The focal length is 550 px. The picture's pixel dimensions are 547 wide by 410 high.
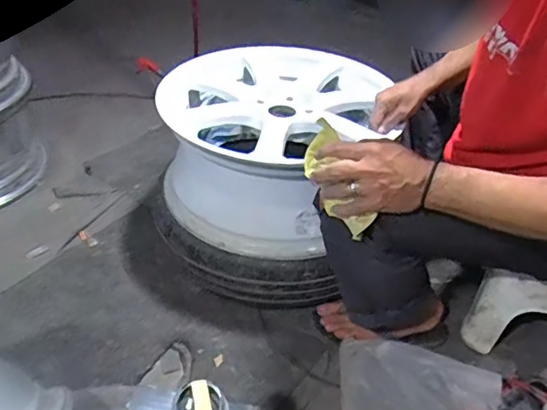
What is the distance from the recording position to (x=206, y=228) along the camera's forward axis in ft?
3.384

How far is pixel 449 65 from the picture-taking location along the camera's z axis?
0.947 metres

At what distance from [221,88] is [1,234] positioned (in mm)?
599

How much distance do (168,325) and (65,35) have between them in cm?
143.7

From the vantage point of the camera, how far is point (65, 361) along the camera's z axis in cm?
99.1

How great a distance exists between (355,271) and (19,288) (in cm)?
69.3

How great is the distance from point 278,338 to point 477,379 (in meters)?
0.372

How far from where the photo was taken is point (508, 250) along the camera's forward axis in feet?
2.637

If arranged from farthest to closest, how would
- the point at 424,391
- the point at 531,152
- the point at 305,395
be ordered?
1. the point at 305,395
2. the point at 424,391
3. the point at 531,152

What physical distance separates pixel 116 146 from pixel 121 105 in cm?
27.4

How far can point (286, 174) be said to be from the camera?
3.047 feet

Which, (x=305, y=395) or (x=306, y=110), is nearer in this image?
(x=305, y=395)

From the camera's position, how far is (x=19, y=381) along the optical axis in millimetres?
644

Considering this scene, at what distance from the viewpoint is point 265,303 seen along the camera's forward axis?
3.481 feet

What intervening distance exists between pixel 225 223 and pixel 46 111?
110.3 centimetres

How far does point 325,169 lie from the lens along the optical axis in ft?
2.271

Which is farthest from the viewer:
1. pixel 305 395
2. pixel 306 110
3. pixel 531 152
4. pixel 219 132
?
pixel 219 132

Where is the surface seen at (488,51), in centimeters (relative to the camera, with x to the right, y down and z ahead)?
(30.0, -21.4, 76.2)

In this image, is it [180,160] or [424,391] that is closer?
[424,391]

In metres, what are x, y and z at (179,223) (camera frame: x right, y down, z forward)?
(-0.184, 0.037, 1.072)

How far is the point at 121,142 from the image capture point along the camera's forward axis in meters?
1.582

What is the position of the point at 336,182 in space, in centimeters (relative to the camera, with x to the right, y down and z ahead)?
(8.1, -2.8, 70.2)

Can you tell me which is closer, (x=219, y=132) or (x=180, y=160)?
(x=180, y=160)
